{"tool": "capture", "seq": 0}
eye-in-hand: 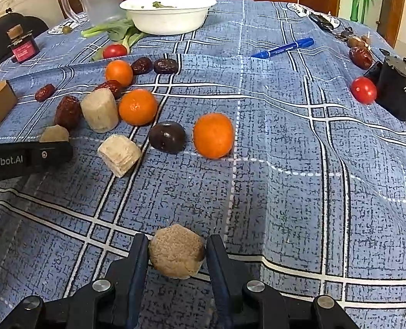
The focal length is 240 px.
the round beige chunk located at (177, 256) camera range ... 10.9 cm
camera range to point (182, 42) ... 31.0 cm
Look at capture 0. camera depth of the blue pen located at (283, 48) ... 28.1 cm
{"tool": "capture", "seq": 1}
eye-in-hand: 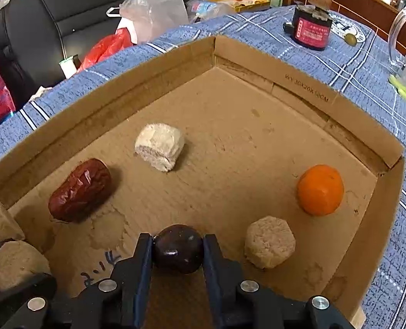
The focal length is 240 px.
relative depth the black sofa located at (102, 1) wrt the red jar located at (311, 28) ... 45.3 cm
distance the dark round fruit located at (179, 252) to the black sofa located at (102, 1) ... 100.3 cm
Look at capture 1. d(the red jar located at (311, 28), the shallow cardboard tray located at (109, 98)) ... 28.3 cm
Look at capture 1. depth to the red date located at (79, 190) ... 12.1 cm
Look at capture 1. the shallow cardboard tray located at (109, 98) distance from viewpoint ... 16.9 cm
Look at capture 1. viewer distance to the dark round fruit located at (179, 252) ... 10.8 cm
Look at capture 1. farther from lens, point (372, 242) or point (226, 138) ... point (226, 138)
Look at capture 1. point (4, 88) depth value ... 56.8 cm
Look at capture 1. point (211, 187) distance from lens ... 15.3 cm
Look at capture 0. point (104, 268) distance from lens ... 12.6 cm
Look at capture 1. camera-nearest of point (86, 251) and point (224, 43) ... point (86, 251)
